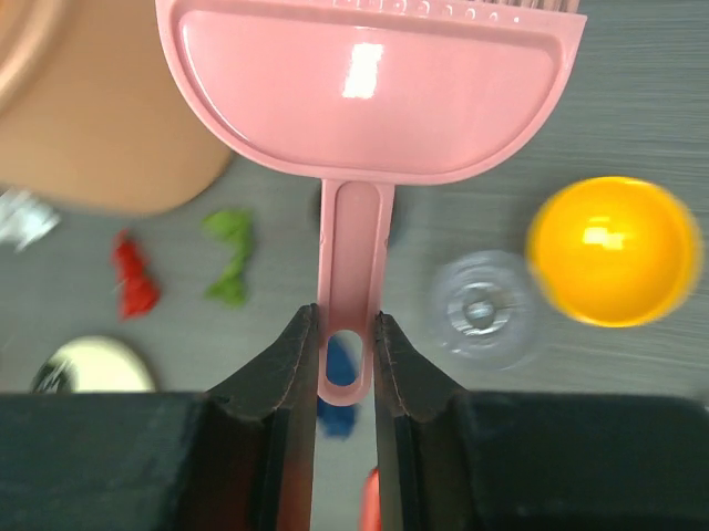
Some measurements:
From where this photo was taken, how far away is pixel (245,320), in cm? Use a full sentence. Seen from the camera, pixel (245,320) lies at a depth of 42.6 centimeters.
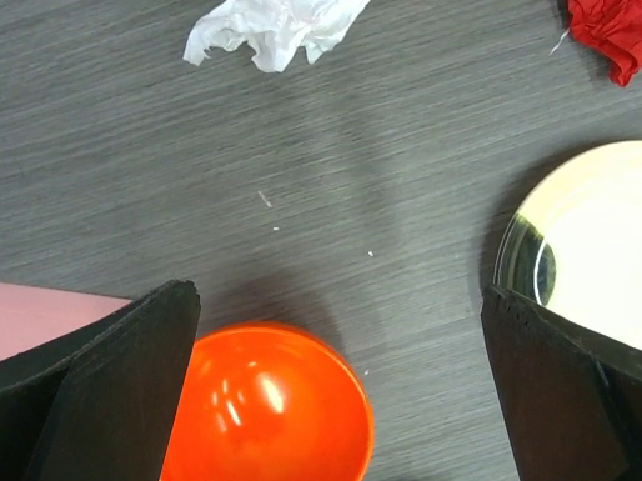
From where this photo was taken, how far away is pixel (603,412), in cm? Use a full sentence. Seen from the camera, pixel (603,412) lies at a depth of 7.7 centimeters.
